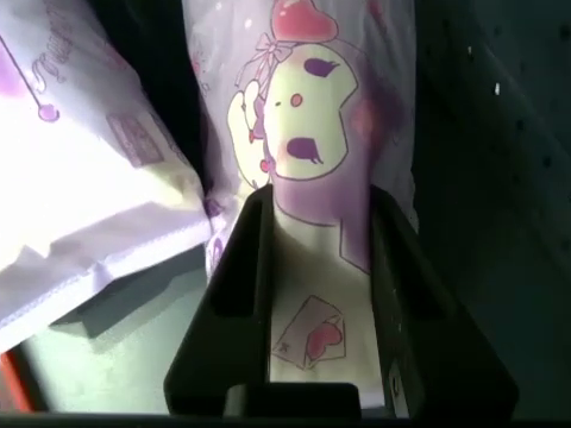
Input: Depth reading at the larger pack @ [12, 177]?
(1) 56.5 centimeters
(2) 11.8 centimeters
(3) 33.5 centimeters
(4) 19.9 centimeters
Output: (2) 11.8 centimeters
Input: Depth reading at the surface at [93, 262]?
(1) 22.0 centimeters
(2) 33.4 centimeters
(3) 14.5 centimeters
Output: (3) 14.5 centimeters
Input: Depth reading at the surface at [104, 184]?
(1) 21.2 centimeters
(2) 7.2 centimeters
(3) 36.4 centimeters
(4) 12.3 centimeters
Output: (4) 12.3 centimeters
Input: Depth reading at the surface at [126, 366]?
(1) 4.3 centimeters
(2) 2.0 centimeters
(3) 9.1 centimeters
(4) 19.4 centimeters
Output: (4) 19.4 centimeters
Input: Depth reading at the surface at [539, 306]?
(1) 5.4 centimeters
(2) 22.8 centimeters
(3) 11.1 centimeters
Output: (2) 22.8 centimeters
